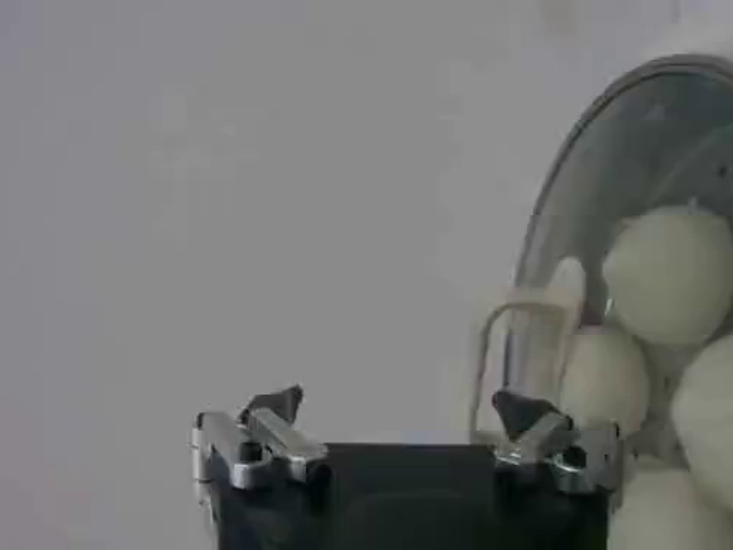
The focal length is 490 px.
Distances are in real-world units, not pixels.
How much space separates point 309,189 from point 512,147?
23.4 centimetres

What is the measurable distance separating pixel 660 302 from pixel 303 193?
15.45 inches

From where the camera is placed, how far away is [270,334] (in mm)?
573

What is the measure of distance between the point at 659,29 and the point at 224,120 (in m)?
0.495

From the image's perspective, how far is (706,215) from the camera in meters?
0.253

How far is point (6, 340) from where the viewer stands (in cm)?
57.3

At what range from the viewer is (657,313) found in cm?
26.5

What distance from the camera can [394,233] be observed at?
22.15 inches

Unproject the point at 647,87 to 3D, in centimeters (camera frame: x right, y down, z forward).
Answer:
(13.1, -8.7, 22.6)

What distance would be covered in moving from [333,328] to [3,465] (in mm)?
418

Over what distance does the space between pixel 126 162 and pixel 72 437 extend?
32.6cm

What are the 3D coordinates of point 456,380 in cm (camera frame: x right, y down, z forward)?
(10.7, 12.5, 58.4)

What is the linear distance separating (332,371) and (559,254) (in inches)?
12.64

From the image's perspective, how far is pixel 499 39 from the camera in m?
0.544

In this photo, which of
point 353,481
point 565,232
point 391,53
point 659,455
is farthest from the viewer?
point 391,53

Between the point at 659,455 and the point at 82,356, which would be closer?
the point at 659,455

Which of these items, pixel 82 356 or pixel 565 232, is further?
pixel 82 356

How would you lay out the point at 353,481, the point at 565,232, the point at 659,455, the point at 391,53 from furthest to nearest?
the point at 391,53, the point at 565,232, the point at 659,455, the point at 353,481

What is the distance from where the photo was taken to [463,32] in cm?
54.4

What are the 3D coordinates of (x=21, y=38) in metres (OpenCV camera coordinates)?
(-0.388, -0.266, 0.557)

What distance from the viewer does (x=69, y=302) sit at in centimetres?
57.2

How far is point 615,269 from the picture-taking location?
279 mm
